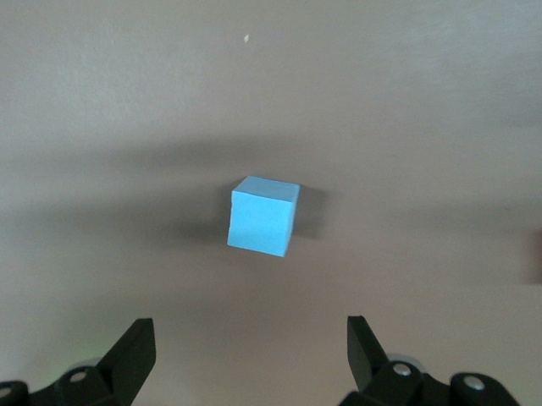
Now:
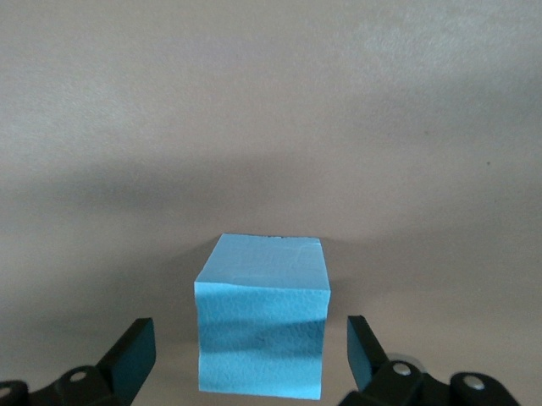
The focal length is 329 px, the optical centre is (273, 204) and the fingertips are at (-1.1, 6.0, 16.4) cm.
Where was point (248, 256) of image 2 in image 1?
[259, 185]
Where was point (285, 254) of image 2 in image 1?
[278, 188]
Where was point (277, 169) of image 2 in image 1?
[281, 145]
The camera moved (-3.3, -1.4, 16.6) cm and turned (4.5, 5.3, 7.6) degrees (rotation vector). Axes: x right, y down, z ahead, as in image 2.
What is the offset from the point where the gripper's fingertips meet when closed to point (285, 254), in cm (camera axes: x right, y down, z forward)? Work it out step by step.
In image 1: (278, 188)
Lens distortion: small
Corrected for the turn = (278, 188) rotated by (-4.5, -5.3, -7.6) degrees = (247, 215)
Shift in y = 215 − 254 = -39 px
Pixels from centre = 215 − 204 = 11 px
Depth = (focal length × move down − pixels from centre × move ahead) / shift = (329 × (-1.4) − 11 × 16.6) / (-39) = (-460.6 − 182.6) / (-39) = -643.2 / (-39) = 16.5 cm
Right of the camera = (x − centre x) × depth / focal length = (285 − 273) × 16.5 / 329 = 0.6 cm
Down from the camera = (y − centre y) × depth / focal length = (254 − 204) × 16.5 / 329 = 2.5 cm
Offset = (right, down, depth) − fingertips = (0.6, 2.5, 16.5) − (-1.1, 6.0, 16.4) = (1.7, -3.5, 0.1) cm
If I closed now, would that point be between the fingertips? no
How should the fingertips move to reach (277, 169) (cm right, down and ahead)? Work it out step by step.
In image 1: (281, 145)
Lens distortion: small
Corrected for the turn = (281, 145) rotated by (-4.5, -5.3, -7.6) degrees = (245, 173)
Shift in x = 245 − 277 = -32 px
Pixels from centre = 245 − 273 = -28 px
Depth = (focal length × move right − pixels from centre × move ahead) / shift = (329 × (-3.3) − (-28) × 16.6) / (-32) = (-1085.7 − (-464.8)) / (-32) = -620.9 / (-32) = 19.4 cm
Right of the camera = (x − centre x) × depth / focal length = (277 − 273) × 19.4 / 329 = 0.2 cm
Down from the camera = (y − centre y) × depth / focal length = (169 − 204) × 19.4 / 329 = -2.1 cm
Offset = (right, down, depth) − fingertips = (0.2, -2.1, 19.4) − (-1.1, 6.0, 16.4) = (1.3, -8.1, 3.0) cm
If I closed now, would that point be between the fingertips? no
